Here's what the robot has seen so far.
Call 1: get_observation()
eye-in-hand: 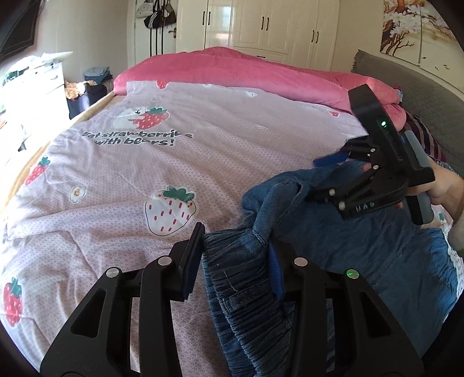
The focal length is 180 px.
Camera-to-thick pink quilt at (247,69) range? Approximately 54.3 centimetres
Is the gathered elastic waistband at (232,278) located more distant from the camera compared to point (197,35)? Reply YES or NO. NO
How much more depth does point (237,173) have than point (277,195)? Approximately 11.4 centimetres
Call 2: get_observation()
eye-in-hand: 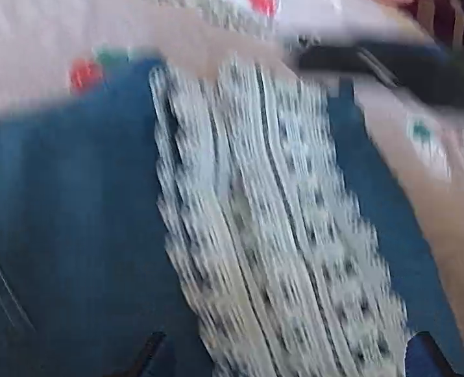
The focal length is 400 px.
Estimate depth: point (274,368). Approximately 14.3 centimetres
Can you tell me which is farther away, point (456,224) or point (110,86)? Point (456,224)
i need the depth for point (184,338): Approximately 13.6 centimetres
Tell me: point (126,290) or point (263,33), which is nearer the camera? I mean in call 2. Point (126,290)
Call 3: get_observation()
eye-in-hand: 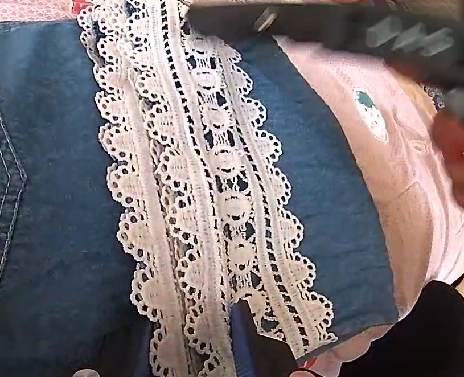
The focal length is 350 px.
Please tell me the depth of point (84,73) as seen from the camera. Approximately 13.9 centimetres
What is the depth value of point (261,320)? Approximately 12.6 centimetres
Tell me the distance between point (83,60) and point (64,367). Approximately 12.8 centimetres
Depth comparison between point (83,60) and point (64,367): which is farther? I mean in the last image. Point (83,60)
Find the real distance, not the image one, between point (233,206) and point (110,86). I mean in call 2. Approximately 9.0 centimetres
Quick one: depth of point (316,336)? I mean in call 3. Approximately 13.4 centimetres
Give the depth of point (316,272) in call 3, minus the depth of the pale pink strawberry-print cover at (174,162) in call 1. -9.8 centimetres
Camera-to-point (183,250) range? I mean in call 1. Approximately 8.7 centimetres
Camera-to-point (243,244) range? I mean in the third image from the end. Approximately 10.9 centimetres
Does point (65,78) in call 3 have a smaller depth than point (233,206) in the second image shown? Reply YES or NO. YES
